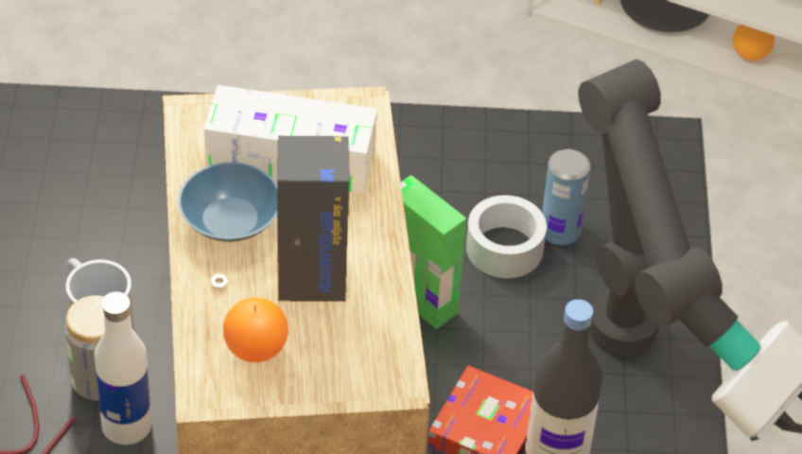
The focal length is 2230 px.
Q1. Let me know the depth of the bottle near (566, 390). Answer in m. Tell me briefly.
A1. Roughly 2.51m from the viewpoint.

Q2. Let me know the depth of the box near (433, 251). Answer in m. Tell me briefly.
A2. Roughly 2.72m from the viewpoint.

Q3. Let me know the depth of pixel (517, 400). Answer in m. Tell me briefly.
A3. Roughly 2.71m from the viewpoint.

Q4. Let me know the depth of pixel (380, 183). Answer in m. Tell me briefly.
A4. Roughly 2.56m from the viewpoint.

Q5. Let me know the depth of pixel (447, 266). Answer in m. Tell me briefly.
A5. Roughly 2.73m from the viewpoint.

